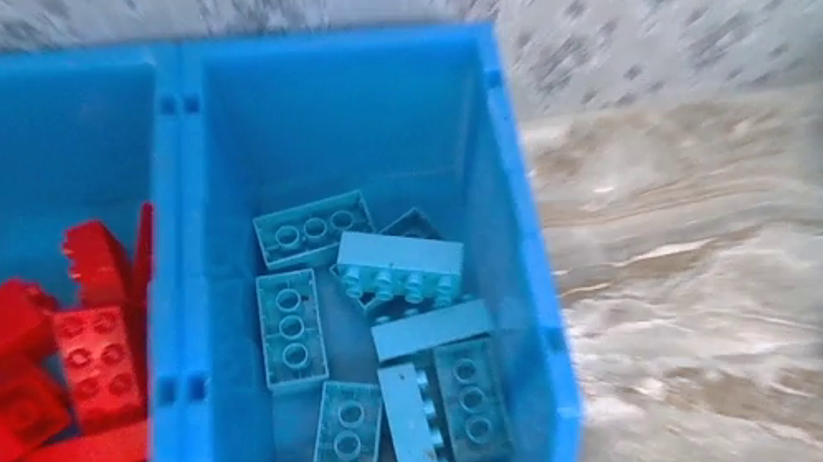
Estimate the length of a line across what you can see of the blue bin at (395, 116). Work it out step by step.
Real size: about 15.0 cm
Opposite edges: (183, 303), (551, 280)
Size in pixels = sqrt((551 - 183)^2 + (303 - 280)^2) = 369 px
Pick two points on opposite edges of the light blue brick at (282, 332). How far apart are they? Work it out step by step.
Real size: about 3.1 cm
Opposite edges: (261, 335), (320, 327)
Size in pixels = sqrt((320 - 261)^2 + (335 - 327)^2) = 60 px
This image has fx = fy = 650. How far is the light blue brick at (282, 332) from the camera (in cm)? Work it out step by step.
Distance from the camera = focal length * real size / size in pixels = 650 * 3.1 / 60 = 33.6 cm
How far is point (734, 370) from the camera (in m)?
0.389
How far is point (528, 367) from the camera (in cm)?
29.1
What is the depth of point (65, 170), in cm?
35.4
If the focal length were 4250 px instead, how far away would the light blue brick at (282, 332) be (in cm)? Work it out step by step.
Distance from the camera = focal length * real size / size in pixels = 4250 * 3.1 / 60 = 219.6 cm
